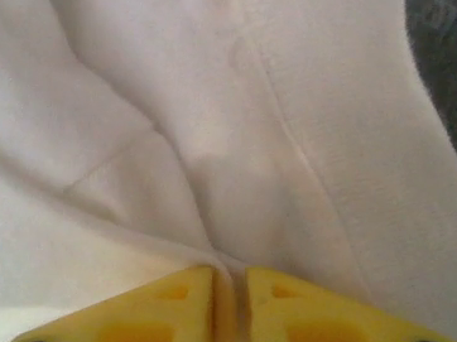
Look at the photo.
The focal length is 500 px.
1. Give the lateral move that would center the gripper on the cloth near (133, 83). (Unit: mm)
19 mm left.
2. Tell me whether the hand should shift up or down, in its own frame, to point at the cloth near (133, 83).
Up.
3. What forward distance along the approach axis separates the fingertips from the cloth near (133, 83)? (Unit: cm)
About 1.9 cm.
